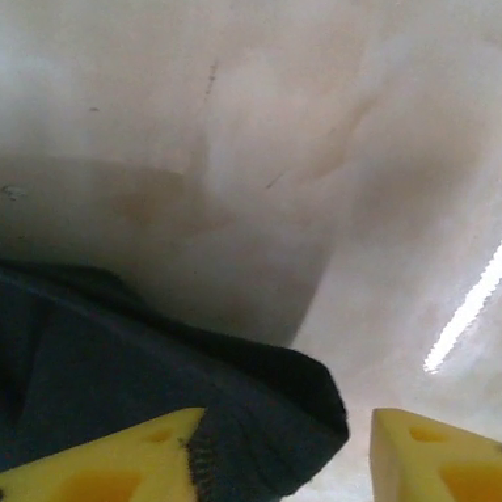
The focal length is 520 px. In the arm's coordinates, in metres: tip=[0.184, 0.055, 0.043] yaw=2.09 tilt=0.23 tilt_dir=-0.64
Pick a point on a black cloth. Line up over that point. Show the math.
Black cloth: pixel (4, 365)
Where the gripper would land: (313, 347)
Error right in the picture: about -0.083 m
Error up in the picture: about -0.020 m
Picture right, in the arm's axes = (cos(yaw), sin(yaw)) = (cos(2.09), sin(2.09)) = (-0.496, 0.868)
Picture up, in the arm's axes = (-sin(yaw), cos(yaw)) = (-0.868, -0.496)
Move = error right * picture right + error up * picture up = -0.083 * (-0.496, 0.868) + (-0.020) * (-0.868, -0.496) = (0.059, -0.062) m
New position = tip + move = (0.184, 0.055) + (0.059, -0.062) = (0.243, -0.007) m
Length of the move = sqrt(0.059^2 + (-0.062)^2) = 0.086 m
Lined up before the move (within 0.02 m)? 0.086 >= 0.02, so no
